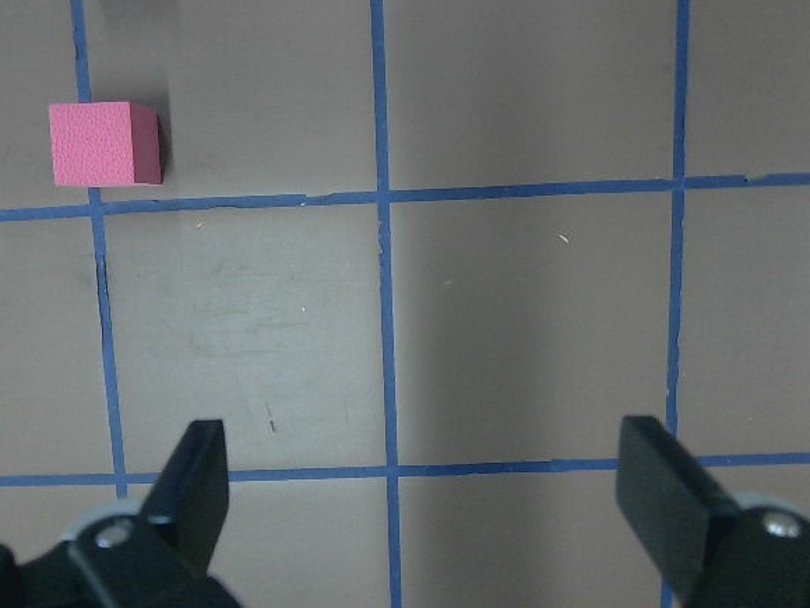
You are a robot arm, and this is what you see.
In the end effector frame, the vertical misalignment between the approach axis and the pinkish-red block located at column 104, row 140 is 2.6 in up.
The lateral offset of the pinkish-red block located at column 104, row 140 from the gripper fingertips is 8.5 in to the left.
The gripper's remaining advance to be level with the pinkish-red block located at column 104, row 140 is 13.0 in.
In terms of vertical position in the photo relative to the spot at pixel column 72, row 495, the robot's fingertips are further up.
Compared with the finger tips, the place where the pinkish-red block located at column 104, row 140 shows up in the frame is higher.
